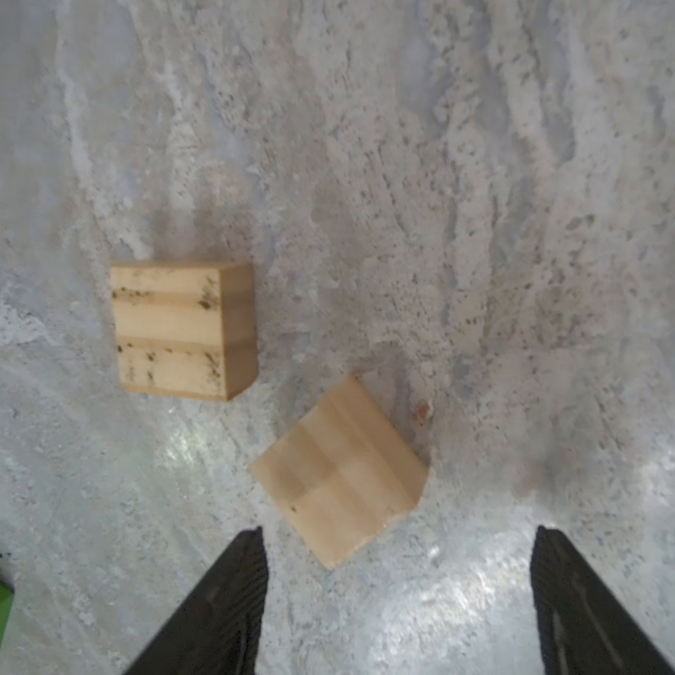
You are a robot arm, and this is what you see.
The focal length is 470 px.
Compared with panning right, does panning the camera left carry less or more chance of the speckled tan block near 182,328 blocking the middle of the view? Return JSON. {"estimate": "more"}
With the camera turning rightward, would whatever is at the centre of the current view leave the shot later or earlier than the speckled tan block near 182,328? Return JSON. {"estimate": "later"}
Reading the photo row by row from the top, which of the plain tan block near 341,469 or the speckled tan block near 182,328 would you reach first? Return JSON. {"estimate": "the speckled tan block"}
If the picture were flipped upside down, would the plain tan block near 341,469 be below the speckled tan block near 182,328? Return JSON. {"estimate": "no"}
